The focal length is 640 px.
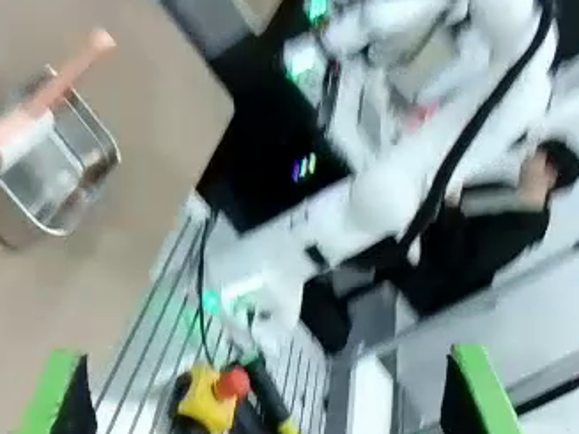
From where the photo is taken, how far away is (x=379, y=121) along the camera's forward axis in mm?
2611

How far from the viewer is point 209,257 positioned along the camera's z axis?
1.097 meters

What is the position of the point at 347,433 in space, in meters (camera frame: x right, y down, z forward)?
(0.113, 0.412, 1.181)

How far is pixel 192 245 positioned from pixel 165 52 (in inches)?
12.89

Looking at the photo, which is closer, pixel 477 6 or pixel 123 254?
pixel 123 254

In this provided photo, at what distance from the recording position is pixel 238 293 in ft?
3.483

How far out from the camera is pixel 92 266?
0.626 metres

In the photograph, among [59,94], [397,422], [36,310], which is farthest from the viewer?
[397,422]

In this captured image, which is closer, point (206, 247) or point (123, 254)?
point (123, 254)

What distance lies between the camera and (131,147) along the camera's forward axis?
78.6 centimetres

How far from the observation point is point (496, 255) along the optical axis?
2417 millimetres

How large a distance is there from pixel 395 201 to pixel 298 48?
1308 mm

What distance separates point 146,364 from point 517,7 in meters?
0.720

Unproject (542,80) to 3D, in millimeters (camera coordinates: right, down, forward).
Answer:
(372, -195, 878)

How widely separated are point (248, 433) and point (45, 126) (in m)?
0.553

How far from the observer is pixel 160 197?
0.792m

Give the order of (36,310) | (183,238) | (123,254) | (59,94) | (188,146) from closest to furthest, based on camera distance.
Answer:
(36,310) < (59,94) < (123,254) < (188,146) < (183,238)

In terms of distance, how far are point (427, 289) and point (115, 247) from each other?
210.6 centimetres

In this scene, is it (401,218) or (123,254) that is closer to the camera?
(123,254)

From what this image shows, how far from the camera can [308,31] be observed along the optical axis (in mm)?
2190

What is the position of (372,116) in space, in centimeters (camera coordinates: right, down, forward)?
(33.8, -40.5, 256.8)

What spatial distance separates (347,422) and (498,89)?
0.700 meters

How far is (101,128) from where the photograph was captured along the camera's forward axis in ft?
2.136
